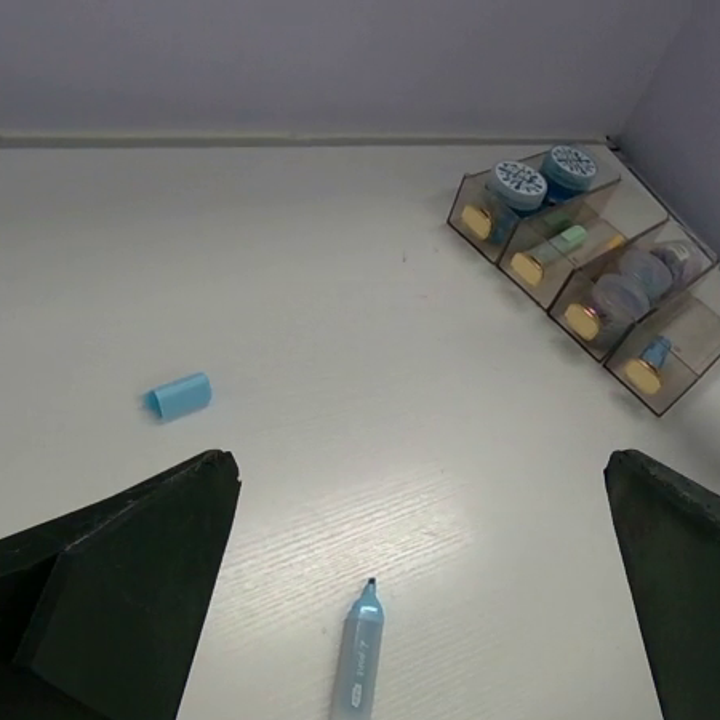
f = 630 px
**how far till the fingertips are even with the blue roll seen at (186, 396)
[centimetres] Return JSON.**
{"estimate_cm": 19.8}

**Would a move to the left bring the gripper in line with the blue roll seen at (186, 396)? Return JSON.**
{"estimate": true}

